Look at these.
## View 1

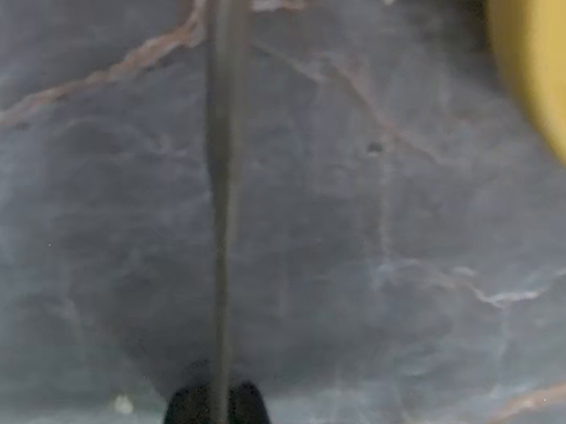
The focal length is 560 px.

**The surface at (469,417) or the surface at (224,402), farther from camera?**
the surface at (469,417)

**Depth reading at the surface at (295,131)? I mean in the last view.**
80 millimeters

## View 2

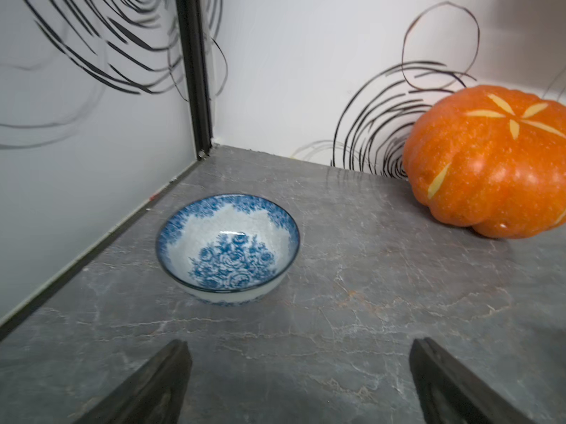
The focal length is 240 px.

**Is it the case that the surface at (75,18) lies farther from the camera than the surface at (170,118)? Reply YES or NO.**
NO

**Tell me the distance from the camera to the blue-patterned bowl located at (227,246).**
255 millimeters

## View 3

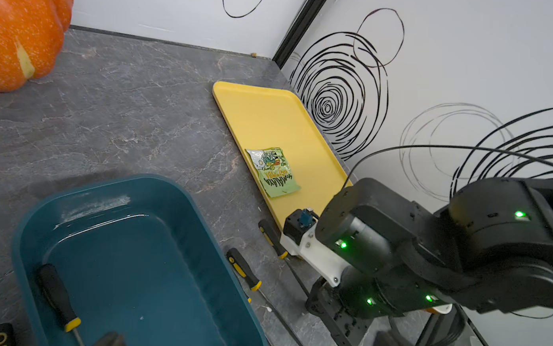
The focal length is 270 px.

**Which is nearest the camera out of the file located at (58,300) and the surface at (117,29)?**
the file located at (58,300)

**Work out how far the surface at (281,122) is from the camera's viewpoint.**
630 millimeters

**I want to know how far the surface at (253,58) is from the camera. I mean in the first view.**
71 millimeters

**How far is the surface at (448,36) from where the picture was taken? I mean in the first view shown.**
77 millimeters

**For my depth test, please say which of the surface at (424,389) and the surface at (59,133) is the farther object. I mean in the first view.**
the surface at (424,389)

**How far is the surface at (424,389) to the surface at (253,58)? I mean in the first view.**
75 millimeters

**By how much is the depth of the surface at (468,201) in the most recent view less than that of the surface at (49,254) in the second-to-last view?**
47 millimeters

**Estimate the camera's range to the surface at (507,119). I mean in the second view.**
288 millimeters

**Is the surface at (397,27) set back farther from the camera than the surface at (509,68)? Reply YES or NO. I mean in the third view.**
YES

